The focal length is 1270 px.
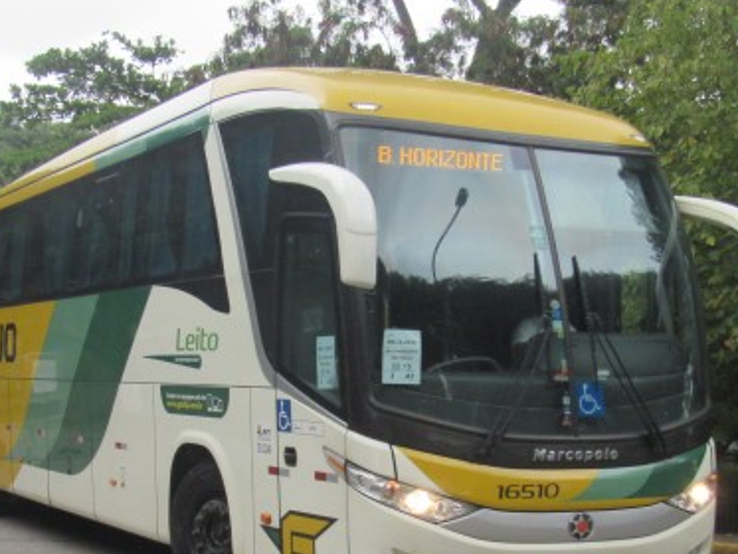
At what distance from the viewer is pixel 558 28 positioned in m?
22.9

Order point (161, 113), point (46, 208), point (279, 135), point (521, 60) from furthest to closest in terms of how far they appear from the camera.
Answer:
point (521, 60)
point (46, 208)
point (161, 113)
point (279, 135)

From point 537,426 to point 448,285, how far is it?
0.93 metres

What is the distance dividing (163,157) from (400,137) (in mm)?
2669

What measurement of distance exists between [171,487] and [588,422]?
3.41m

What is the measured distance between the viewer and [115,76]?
35258 mm

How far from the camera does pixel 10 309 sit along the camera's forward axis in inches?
504

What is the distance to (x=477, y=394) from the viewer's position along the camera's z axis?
700cm

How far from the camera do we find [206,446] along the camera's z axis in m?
8.55

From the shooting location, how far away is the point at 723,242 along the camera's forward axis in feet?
41.7

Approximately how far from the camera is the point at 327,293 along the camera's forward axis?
23.9ft

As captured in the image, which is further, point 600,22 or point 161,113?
point 600,22

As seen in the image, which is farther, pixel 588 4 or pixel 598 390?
pixel 588 4

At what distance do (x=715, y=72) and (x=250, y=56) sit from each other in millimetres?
12353

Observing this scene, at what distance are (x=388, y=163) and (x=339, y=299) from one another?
2.82ft

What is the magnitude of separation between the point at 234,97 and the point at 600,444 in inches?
131

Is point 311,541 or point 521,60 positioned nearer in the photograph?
point 311,541

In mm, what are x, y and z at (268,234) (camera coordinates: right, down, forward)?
(-625, -262, 7873)

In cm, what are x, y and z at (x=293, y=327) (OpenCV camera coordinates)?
(-45, 30, 762)

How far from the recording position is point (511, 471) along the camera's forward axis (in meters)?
6.92

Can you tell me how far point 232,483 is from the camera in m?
8.25

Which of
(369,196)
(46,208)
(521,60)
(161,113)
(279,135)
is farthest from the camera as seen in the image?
(521,60)

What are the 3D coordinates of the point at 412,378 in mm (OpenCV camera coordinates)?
(239, 559, 6952)
